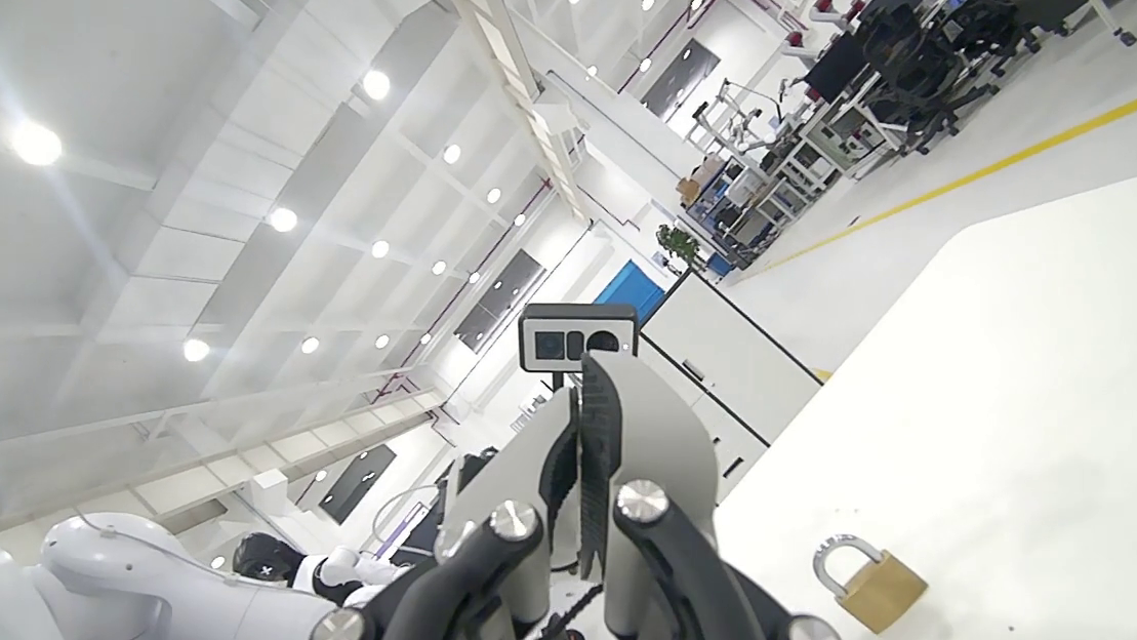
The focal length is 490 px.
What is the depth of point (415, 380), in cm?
715.3
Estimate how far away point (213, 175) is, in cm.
352.8
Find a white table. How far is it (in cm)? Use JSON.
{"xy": [1023, 364], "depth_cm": 32.8}
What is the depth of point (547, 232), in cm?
702.6
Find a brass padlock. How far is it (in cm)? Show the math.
Location: (878, 586)
Endpoints: (841, 606), (887, 550)
Size in the image = √((887 − 841)² + (606 − 550)²) = 72 px
Real size ≈ 4.3 cm
Depth = focal length × real size / size in the image = 490 × 4.3 / 72 = 29.3 cm
